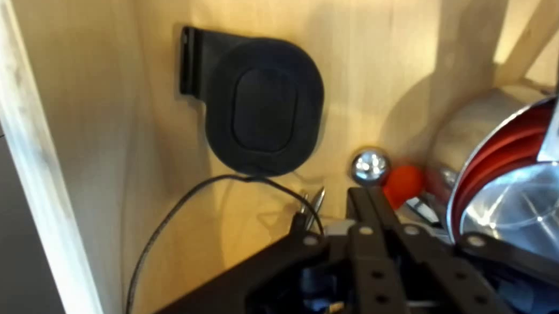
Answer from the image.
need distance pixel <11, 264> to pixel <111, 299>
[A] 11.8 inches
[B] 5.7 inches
[A] 11.8 inches
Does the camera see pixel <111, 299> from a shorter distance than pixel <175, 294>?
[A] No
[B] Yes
[B] Yes
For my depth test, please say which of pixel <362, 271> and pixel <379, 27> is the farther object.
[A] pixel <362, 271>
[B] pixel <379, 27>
[B] pixel <379, 27>
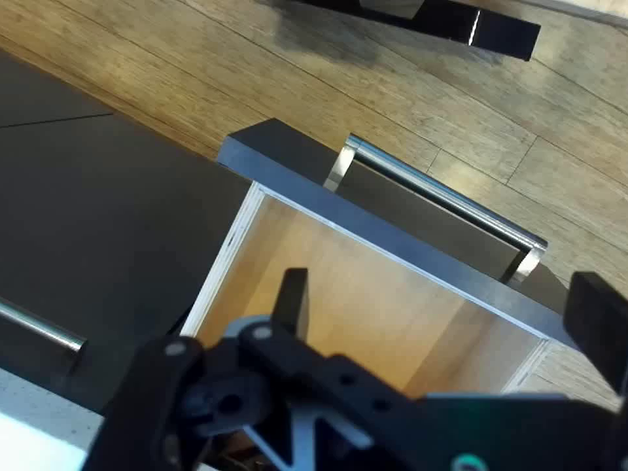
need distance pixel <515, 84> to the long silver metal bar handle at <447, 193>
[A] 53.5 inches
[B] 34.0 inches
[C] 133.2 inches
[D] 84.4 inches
[B] 34.0 inches
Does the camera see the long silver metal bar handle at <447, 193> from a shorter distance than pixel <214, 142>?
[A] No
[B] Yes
[B] Yes
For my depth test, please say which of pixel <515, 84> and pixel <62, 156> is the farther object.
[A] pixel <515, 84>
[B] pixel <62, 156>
[A] pixel <515, 84>
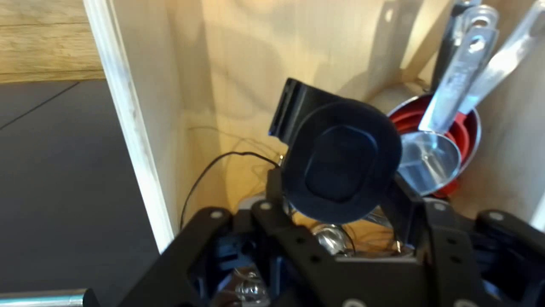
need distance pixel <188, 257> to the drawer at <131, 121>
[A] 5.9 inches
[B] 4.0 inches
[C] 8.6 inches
[B] 4.0 inches
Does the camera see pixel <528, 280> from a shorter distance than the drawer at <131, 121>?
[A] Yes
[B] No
[A] Yes
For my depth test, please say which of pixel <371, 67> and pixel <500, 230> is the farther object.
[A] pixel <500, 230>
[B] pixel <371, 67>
[B] pixel <371, 67>
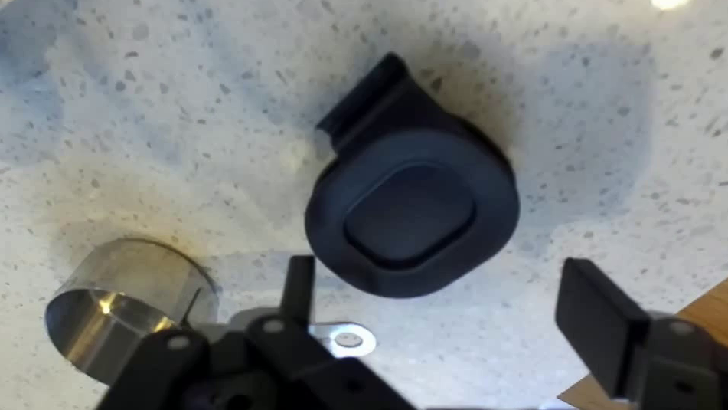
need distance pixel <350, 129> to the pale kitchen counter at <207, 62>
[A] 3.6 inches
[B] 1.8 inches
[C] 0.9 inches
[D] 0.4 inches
[B] 1.8 inches
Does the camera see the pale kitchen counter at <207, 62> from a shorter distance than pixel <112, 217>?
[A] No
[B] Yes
[B] Yes
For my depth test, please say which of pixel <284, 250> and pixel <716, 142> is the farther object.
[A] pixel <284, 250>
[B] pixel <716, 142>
[A] pixel <284, 250>
